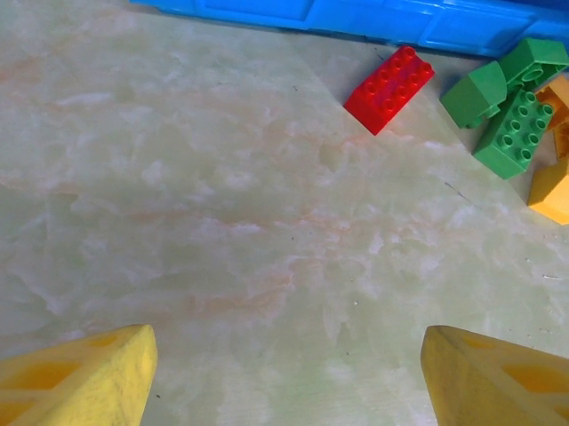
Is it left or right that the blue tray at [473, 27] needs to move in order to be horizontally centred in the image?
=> left
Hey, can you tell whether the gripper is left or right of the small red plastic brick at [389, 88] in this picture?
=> left
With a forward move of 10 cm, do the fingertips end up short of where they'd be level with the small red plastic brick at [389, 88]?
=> Yep.
